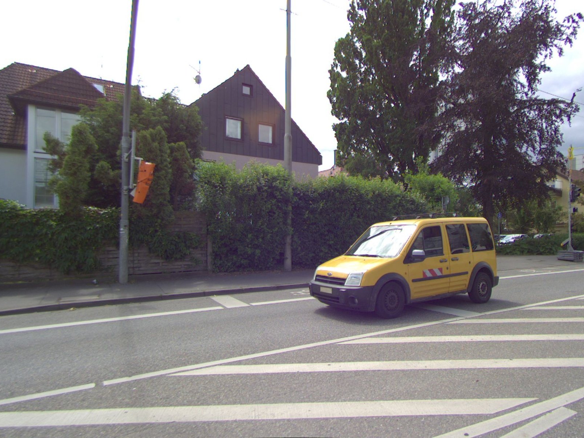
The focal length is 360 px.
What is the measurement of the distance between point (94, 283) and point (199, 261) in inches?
121

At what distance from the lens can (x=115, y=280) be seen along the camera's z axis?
9656 millimetres

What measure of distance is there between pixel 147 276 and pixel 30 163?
11.4 m

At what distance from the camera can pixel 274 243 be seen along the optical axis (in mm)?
12275

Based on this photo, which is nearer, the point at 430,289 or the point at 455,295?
the point at 430,289

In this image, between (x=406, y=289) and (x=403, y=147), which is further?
(x=403, y=147)

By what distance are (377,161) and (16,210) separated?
27.3m

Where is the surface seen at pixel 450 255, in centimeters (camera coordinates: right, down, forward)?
(318, 71, 712)

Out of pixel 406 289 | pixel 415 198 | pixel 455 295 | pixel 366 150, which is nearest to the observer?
pixel 406 289

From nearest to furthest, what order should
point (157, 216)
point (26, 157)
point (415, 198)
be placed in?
point (157, 216), point (415, 198), point (26, 157)

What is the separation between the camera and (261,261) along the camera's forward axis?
483 inches

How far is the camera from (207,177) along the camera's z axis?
11.7m

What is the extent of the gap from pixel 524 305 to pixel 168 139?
1203 cm

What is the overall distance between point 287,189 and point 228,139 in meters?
11.2

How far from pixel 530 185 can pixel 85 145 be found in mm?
27071

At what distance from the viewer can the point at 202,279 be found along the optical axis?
33.1 ft

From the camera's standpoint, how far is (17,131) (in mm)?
17989

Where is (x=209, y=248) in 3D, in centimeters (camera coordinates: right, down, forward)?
(-264, 92, 1159)

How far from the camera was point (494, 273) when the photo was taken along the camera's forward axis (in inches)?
312

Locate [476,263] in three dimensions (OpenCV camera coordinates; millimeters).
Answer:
(3890, 906, 7498)

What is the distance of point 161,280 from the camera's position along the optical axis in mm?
9835

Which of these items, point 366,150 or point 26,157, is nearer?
point 26,157

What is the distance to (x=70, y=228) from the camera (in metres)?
9.70
